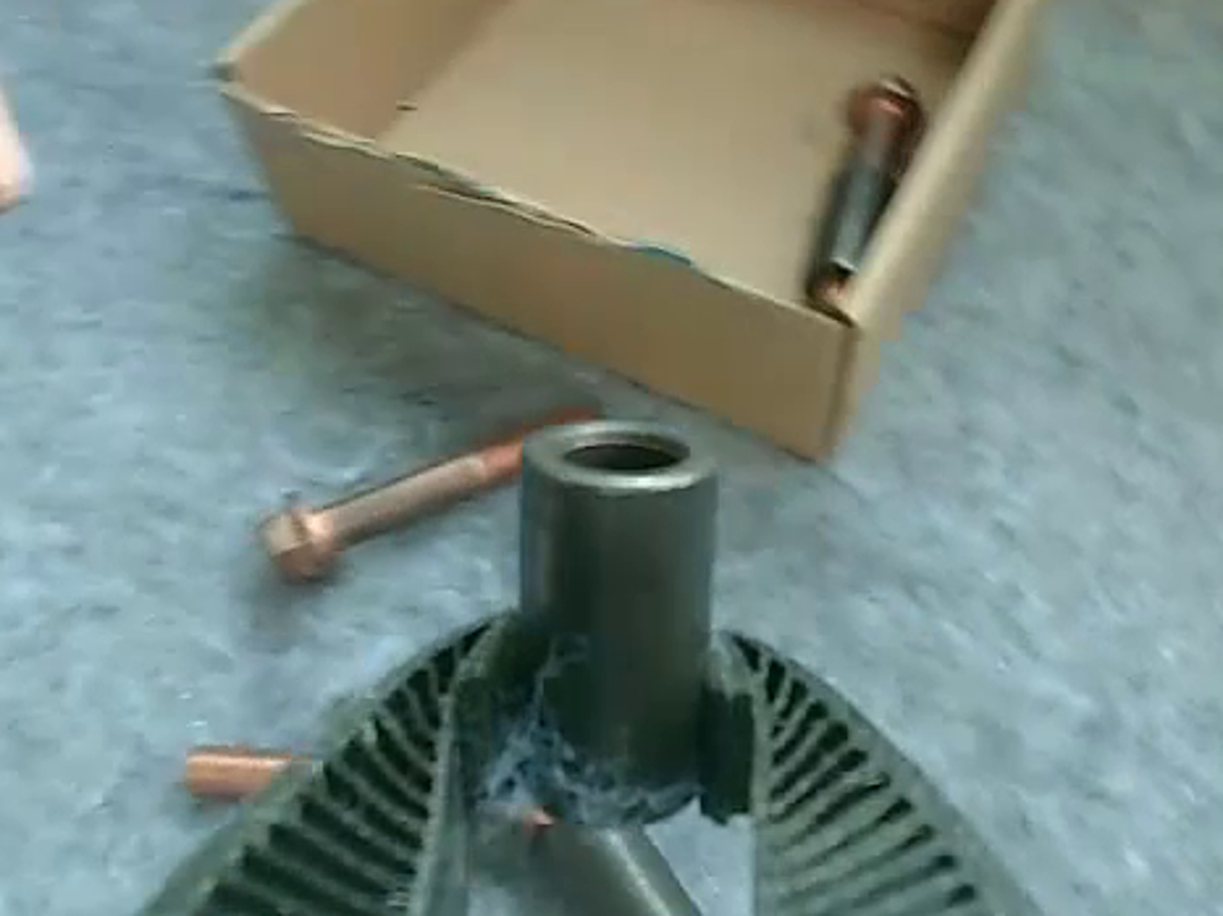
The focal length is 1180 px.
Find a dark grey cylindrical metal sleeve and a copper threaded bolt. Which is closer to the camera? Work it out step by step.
Dark grey cylindrical metal sleeve: at (615, 492), depth ≈ 9.9 cm
Copper threaded bolt: at (219, 772), depth ≈ 21.7 cm
Comparison: 9.9 < 21.7
Closer to the camera: dark grey cylindrical metal sleeve
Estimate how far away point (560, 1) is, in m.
0.343
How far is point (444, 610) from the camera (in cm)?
24.2
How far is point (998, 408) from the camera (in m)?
0.269
